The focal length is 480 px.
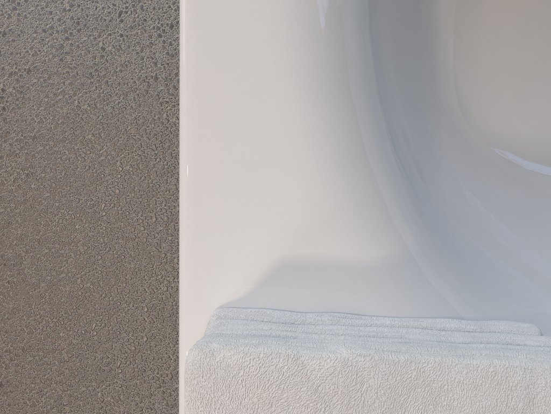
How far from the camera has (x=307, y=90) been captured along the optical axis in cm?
46

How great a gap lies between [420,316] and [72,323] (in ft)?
2.46

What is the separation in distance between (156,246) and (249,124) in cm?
57

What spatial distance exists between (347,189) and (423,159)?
358 millimetres

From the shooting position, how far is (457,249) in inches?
23.8

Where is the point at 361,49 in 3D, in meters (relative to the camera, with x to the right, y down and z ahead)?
(0.09, -0.16, 0.51)

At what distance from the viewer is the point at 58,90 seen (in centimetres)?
96

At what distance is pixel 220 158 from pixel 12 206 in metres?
0.70

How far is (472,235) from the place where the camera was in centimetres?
70

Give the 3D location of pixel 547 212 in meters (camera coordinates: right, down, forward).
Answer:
(0.49, 0.02, 0.85)

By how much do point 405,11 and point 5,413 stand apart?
1.08 m

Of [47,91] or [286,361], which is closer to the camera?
[286,361]

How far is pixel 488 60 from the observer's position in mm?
936

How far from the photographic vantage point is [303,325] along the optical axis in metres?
0.42

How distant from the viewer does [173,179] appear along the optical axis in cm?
96

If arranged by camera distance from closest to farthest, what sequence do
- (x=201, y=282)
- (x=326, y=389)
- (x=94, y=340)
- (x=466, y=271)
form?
(x=326, y=389), (x=201, y=282), (x=466, y=271), (x=94, y=340)

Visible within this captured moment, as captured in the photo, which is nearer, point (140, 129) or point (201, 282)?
point (201, 282)

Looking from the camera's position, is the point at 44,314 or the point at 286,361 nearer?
the point at 286,361

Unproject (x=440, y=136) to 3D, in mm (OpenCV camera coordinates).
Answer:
(299, -118, 862)

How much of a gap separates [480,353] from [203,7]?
0.38 m

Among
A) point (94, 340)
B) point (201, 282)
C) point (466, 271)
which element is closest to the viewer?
point (201, 282)

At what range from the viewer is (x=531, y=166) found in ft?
3.05

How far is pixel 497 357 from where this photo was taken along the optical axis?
0.33m
